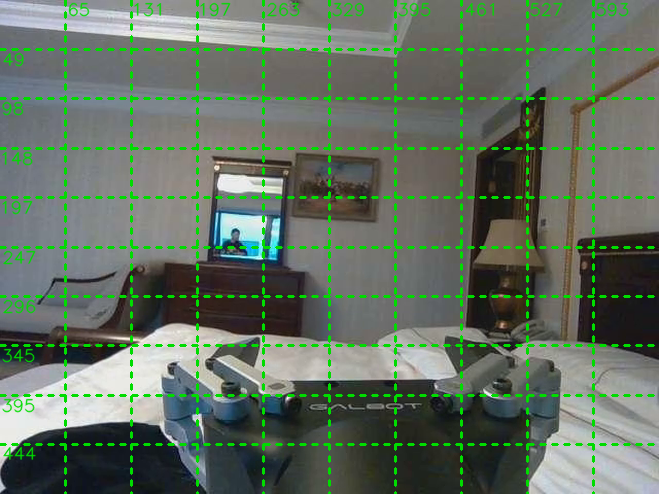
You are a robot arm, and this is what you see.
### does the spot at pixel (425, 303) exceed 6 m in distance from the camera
No

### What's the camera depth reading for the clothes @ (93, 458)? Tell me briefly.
The camera is separated from the clothes @ (93, 458) by 0.56 m.

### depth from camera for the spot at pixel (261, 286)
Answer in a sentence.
The spot at pixel (261, 286) is at a depth of 3.32 m.

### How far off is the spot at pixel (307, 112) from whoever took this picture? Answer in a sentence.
Along the camera's viewing axis, the spot at pixel (307, 112) is 3.85 m out.

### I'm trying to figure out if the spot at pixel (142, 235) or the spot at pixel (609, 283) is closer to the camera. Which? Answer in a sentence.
Between the spot at pixel (142, 235) and the spot at pixel (609, 283), the one more in the foreground is the spot at pixel (609, 283).

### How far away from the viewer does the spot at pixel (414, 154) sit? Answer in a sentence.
Seen from the camera, the spot at pixel (414, 154) lies at a depth of 3.88 m.

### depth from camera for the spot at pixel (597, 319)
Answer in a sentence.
The camera sees the spot at pixel (597, 319) at a depth of 1.99 m.

